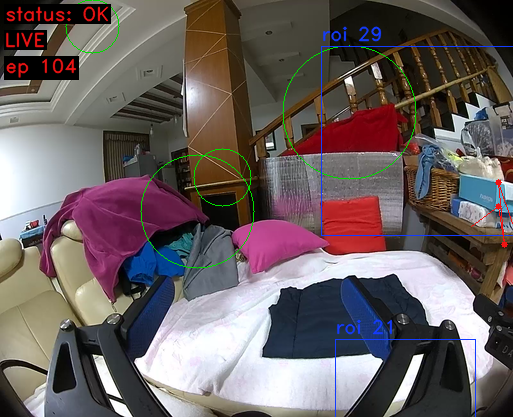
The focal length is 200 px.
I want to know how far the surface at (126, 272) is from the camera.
54.2 centimeters from the camera.
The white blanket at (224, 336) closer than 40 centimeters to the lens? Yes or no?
no
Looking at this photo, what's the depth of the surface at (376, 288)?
The surface at (376, 288) sits about 55.1 centimeters away.
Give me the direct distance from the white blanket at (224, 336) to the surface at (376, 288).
approx 52.8 centimeters
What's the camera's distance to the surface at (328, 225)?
The surface at (328, 225) sits about 118.0 centimeters away.
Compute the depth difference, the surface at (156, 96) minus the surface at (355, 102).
193.9 centimeters farther.
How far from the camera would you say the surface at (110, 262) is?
I'd estimate 47.3 centimeters.
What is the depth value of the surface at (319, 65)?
The surface at (319, 65) sits about 279.7 centimeters away.
